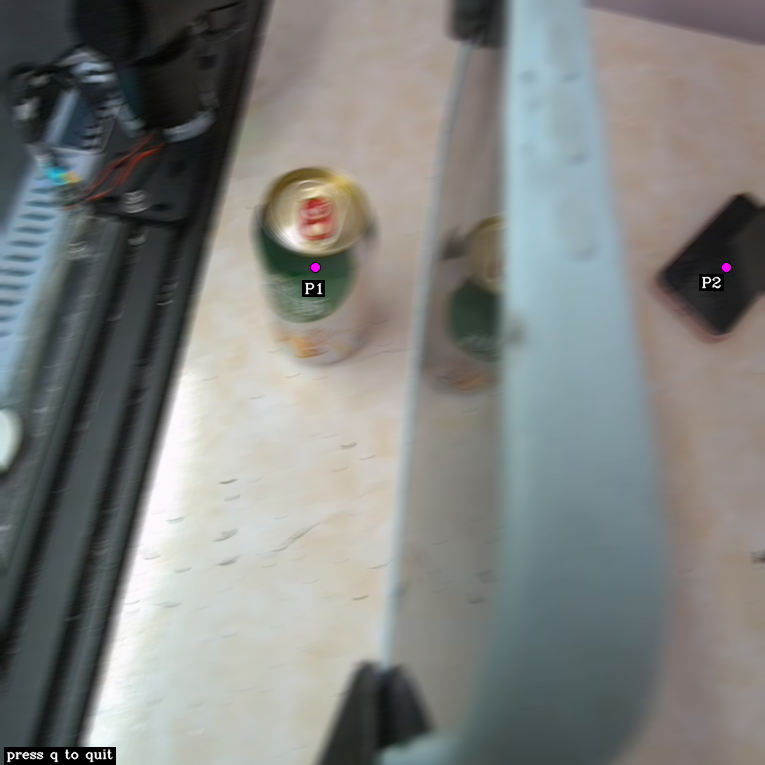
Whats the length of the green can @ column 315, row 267 0.115 metres
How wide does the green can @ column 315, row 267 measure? 0.062 metres
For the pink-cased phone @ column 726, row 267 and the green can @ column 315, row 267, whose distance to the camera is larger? the pink-cased phone
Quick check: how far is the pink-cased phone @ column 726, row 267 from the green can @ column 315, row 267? 0.362 metres
